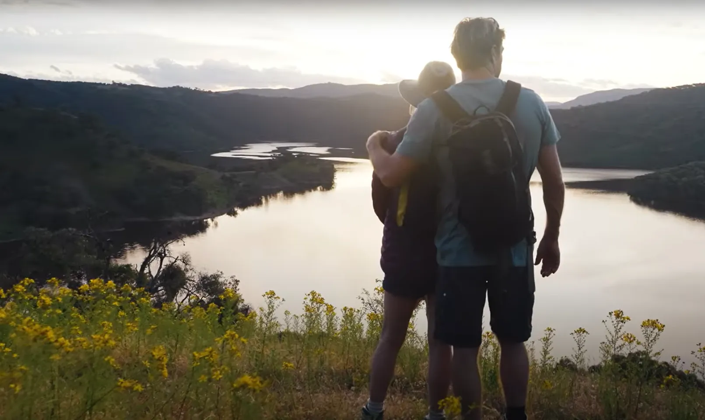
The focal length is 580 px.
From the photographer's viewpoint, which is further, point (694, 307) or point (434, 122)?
point (694, 307)

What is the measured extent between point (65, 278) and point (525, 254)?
16044mm

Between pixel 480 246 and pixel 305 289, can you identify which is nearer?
pixel 480 246

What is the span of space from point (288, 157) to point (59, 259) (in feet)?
114

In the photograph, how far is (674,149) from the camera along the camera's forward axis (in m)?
54.8

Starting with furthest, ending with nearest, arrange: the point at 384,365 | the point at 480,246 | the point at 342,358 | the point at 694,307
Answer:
the point at 694,307, the point at 342,358, the point at 384,365, the point at 480,246

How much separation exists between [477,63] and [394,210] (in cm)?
48

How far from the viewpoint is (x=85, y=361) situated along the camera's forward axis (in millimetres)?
1648

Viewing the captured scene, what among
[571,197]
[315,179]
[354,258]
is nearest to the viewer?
[354,258]

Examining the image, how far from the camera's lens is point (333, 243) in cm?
2452

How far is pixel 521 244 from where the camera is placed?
1545mm

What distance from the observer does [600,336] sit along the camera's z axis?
11953 millimetres

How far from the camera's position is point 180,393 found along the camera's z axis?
1.86 metres

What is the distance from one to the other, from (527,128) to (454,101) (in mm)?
210

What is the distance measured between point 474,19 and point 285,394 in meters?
1.41

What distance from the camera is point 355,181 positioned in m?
43.4

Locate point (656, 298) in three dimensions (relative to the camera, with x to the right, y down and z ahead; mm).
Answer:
(9000, 2603, 17016)

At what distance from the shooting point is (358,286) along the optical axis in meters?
17.3

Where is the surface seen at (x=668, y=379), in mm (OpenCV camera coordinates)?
(1212, 649, 2209)

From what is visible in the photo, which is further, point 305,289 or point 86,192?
point 86,192

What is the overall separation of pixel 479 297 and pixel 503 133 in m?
0.44

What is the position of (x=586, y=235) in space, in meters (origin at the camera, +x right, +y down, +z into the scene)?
(10.80, 1.19, 26.58)

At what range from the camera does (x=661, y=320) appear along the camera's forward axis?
14586 millimetres
